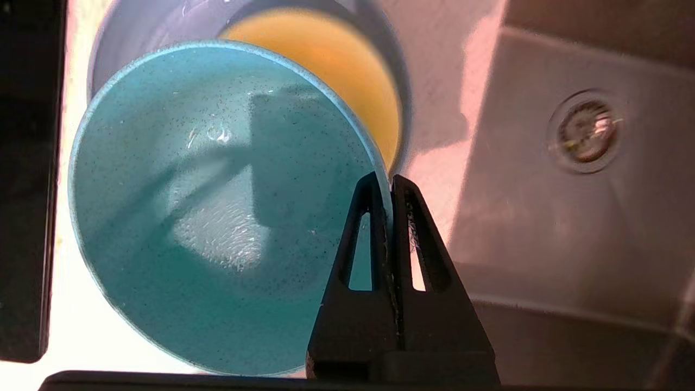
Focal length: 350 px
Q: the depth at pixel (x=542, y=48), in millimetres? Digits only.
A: 467
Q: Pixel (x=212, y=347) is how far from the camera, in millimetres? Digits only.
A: 140
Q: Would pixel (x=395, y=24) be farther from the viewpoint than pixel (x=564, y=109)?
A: no
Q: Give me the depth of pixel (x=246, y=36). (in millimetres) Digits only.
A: 238
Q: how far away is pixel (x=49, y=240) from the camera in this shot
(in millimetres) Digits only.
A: 247
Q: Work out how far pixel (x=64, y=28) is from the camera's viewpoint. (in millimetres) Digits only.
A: 224
